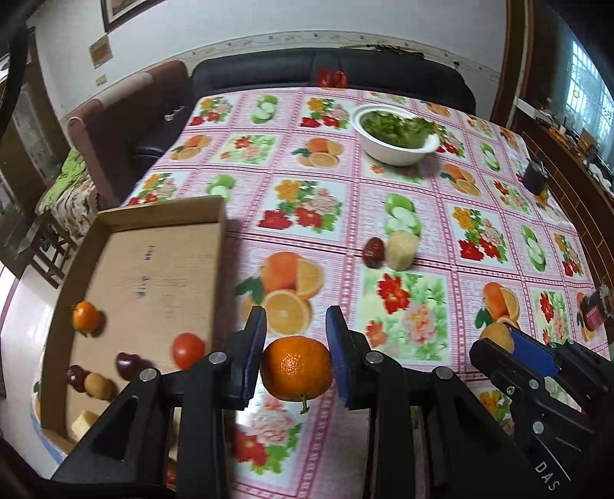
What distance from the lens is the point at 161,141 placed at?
1.049 meters

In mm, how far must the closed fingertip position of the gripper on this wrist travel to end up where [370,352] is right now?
58

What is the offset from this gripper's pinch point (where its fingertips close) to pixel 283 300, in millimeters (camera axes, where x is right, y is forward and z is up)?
(-11, 86, -11)

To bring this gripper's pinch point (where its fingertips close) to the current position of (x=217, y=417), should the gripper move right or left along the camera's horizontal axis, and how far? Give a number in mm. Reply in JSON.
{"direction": "left", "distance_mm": 23}

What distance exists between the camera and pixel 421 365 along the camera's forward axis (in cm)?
16.9

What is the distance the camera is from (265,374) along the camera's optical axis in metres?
0.099

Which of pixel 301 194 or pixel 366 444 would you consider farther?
pixel 301 194

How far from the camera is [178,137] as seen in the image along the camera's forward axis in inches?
42.22

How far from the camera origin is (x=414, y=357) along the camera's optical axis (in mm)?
174

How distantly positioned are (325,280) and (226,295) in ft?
0.319

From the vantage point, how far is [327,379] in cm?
9.5

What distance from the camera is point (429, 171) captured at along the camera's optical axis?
32.8 centimetres

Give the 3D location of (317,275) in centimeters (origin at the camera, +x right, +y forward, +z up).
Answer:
(2.2, 23.2, -2.4)

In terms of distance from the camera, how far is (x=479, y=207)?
276 millimetres

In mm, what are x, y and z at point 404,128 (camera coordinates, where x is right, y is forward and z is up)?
(169, 304, 190)

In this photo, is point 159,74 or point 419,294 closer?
point 419,294

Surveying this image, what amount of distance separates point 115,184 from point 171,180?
1.084m

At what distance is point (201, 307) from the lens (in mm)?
209

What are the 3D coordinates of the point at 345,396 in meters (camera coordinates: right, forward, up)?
(0.018, 0.070, -0.050)

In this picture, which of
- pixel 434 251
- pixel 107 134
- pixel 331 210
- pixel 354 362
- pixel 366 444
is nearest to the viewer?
pixel 354 362

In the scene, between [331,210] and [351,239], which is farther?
[331,210]

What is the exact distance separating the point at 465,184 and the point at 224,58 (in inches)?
63.61

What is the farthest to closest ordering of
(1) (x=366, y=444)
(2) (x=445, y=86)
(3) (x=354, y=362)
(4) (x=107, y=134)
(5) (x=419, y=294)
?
(2) (x=445, y=86)
(4) (x=107, y=134)
(5) (x=419, y=294)
(1) (x=366, y=444)
(3) (x=354, y=362)

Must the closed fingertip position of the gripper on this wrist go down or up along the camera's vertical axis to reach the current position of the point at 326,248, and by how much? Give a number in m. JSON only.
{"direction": "up", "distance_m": 0.039}

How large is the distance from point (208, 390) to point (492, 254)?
33.2 cm

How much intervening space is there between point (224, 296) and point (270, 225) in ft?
0.323

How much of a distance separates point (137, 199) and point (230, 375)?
367 millimetres
